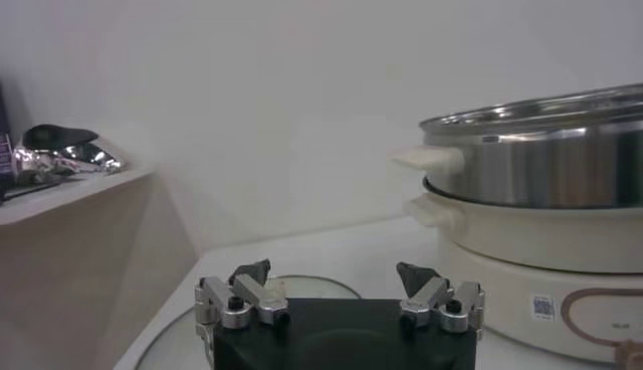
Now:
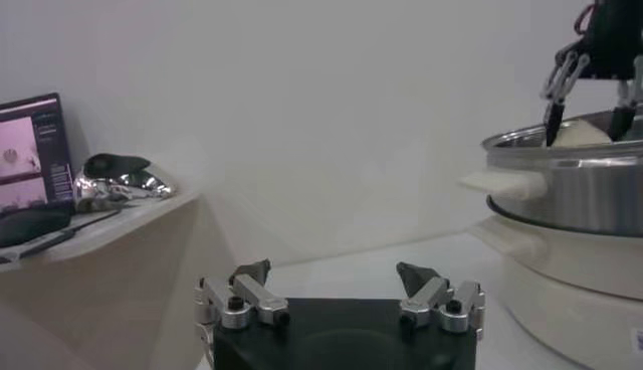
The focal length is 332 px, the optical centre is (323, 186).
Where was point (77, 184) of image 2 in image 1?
[16, 155]
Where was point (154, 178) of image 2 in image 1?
[103, 152]
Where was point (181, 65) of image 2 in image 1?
[133, 35]
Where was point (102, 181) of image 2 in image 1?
[45, 153]
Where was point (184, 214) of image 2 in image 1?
[137, 191]
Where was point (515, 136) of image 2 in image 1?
[454, 119]
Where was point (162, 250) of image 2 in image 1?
[113, 227]
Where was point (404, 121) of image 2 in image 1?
[360, 103]
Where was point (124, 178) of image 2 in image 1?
[70, 151]
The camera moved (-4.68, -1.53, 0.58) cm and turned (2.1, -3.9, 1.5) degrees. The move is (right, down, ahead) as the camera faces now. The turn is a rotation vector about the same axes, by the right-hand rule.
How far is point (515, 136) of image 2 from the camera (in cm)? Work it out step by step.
Same point in image 1: (454, 119)
Lens distortion: small
Corrected for the turn = (454, 119) rotated by (-2.1, 3.9, -1.5) degrees = (478, 126)
Parallax in x = 478 - 515 = -37 px
Pixels from centre = 478 - 323 = 155 px
Depth = (focal length * move right - pixels from centre * move ahead) / parallax = (332 * (-4.68) - 155 * 0.58) / (-37) = (-1553.76 - 89.9) / (-37) = -1643.66 / (-37) = 44.4 cm
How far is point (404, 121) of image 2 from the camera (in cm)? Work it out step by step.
Same point in image 1: (360, 103)
Lens distortion: small
Corrected for the turn = (360, 103) rotated by (-2.1, 3.9, -1.5) degrees = (381, 114)
Parallax in x = 381 - 404 = -23 px
Pixels from centre = 381 - 323 = 58 px
Depth = (focal length * move right - pixels from centre * move ahead) / parallax = (332 * (-4.68) - 58 * 0.58) / (-23) = (-1553.76 - 33.64) / (-23) = -1587.4 / (-23) = 69.0 cm
